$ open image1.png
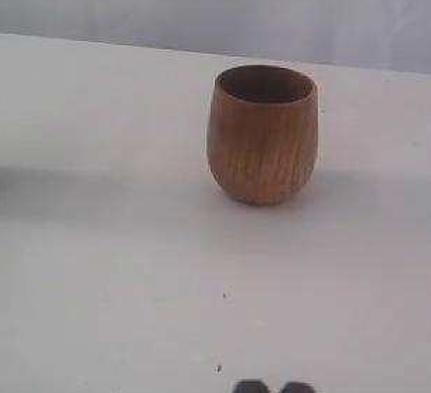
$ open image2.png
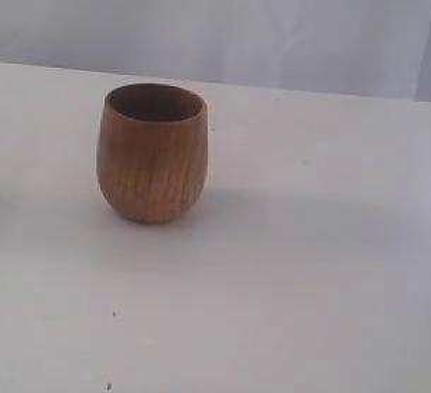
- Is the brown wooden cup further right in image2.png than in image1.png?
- No.
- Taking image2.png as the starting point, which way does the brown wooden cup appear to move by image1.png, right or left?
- Right.
